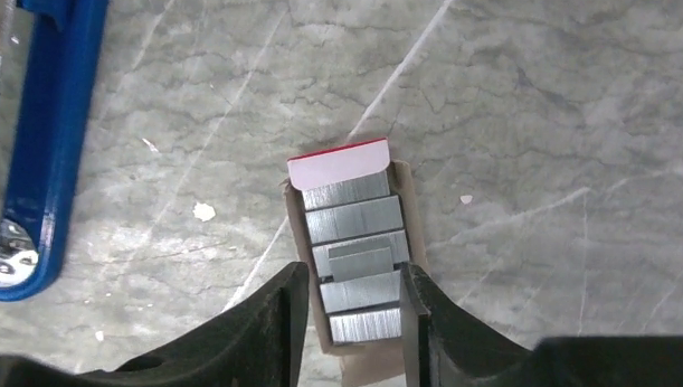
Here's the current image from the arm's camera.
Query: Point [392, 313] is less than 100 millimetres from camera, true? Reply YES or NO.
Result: NO.
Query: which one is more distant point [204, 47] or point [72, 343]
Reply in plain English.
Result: Of point [204, 47] and point [72, 343], the one farther from the camera is point [72, 343].
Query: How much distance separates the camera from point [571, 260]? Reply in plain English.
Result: The range from the camera to point [571, 260] is 185 millimetres.
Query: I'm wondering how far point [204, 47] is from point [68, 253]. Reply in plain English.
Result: The 3D distance between point [68, 253] and point [204, 47] comes to 94 millimetres.
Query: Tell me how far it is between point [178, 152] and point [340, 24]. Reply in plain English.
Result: The distance from point [178, 152] to point [340, 24] is 73 millimetres.
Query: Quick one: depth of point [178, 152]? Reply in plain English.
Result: In camera coordinates, point [178, 152] has a depth of 179 millimetres.
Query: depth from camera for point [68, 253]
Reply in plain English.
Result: The camera depth at point [68, 253] is 189 millimetres.
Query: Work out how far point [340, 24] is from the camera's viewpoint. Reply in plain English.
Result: Looking through the camera, point [340, 24] is about 168 millimetres away.
